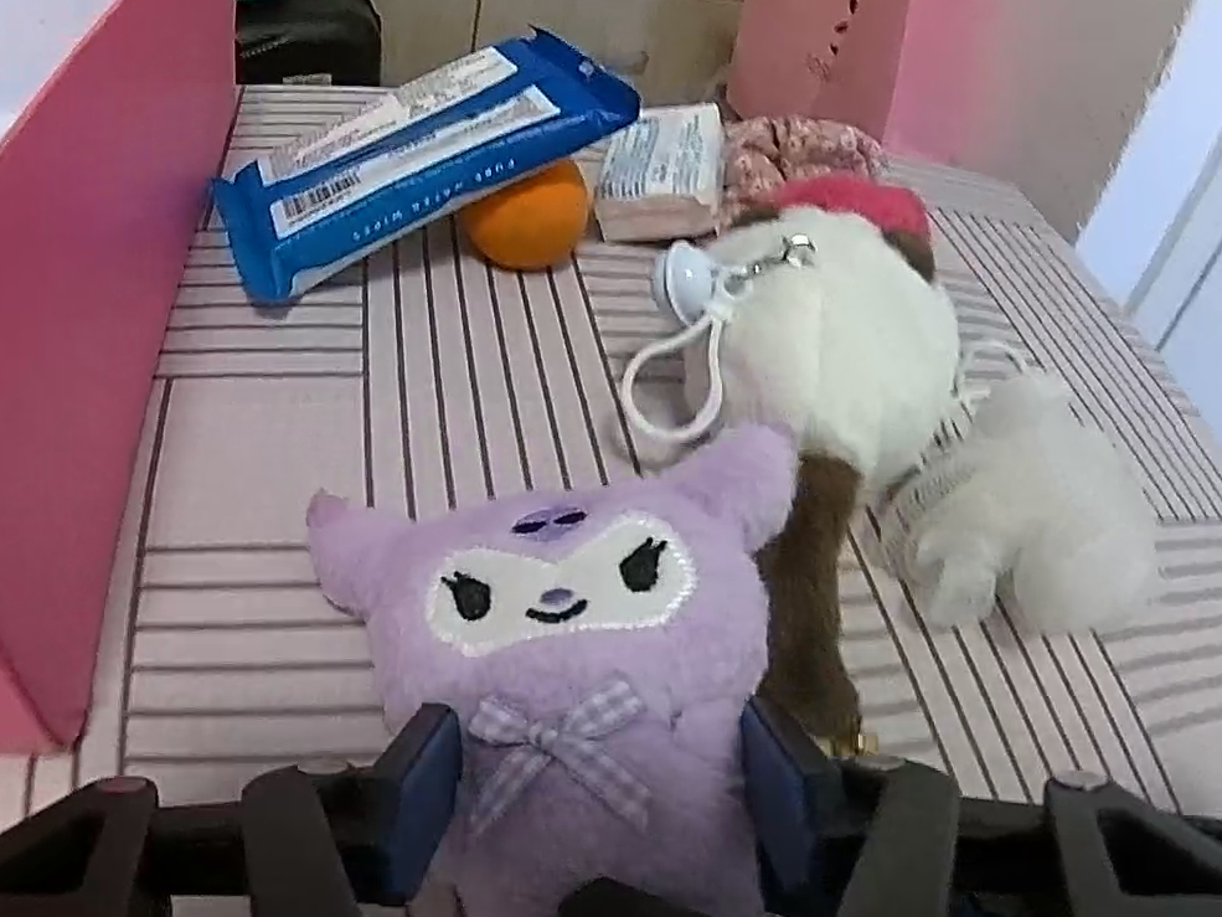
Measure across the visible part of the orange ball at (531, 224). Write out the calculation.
True span ≈ 3.9 cm
Endpoints: (478, 250), (588, 197)
Span in pixels = √((588 − 478)² + (250 − 197)²) = 122 px
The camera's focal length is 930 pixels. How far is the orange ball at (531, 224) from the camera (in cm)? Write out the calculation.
Distance = focal length × true span ÷ span in pixels = 930 × 3.9 ÷ 122 = 29.7 cm
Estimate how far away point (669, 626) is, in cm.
15.9
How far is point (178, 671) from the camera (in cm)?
18.3
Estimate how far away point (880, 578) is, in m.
0.243
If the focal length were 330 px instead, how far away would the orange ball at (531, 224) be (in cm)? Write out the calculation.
Distance = focal length × true span ÷ span in pixels = 330 × 3.9 ÷ 122 = 10.5 cm
